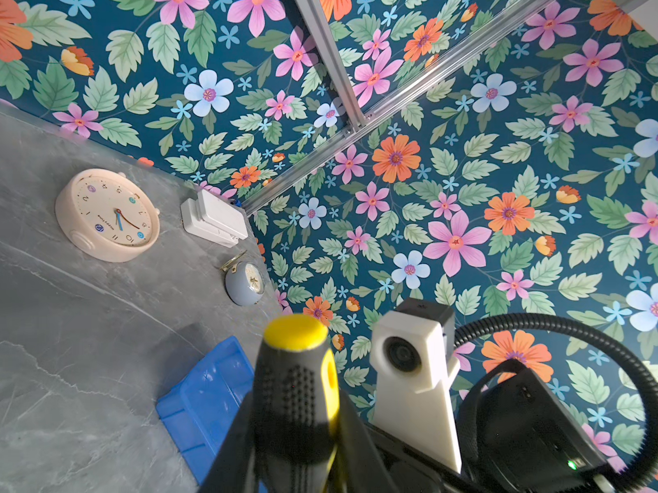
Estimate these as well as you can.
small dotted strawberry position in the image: not in the image
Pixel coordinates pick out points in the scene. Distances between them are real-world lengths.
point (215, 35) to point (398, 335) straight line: 48.0 centimetres
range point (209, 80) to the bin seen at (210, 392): 48.4 centimetres
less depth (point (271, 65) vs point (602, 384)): point (271, 65)
